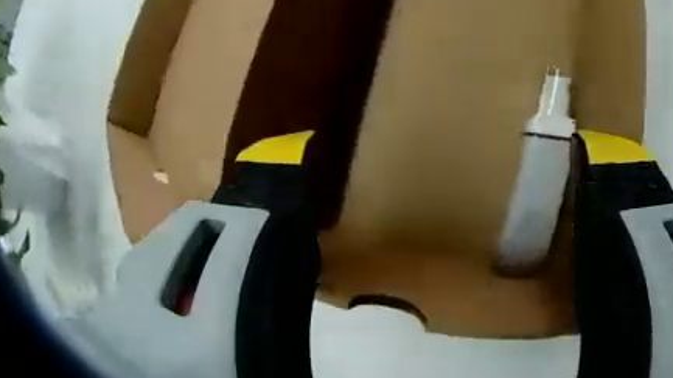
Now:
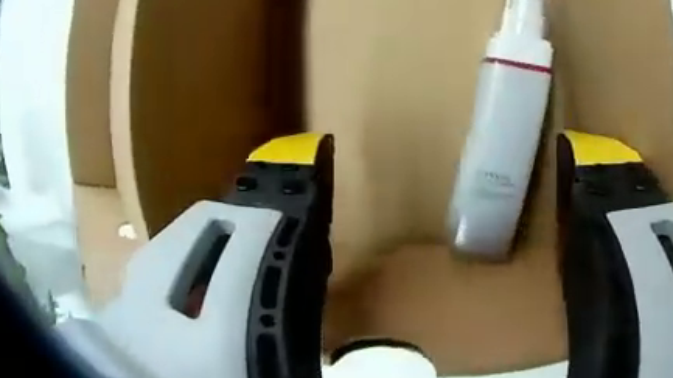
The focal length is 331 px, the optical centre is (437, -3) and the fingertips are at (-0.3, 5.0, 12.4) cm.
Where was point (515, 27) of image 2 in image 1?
[547, 109]
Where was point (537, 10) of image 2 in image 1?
[564, 95]
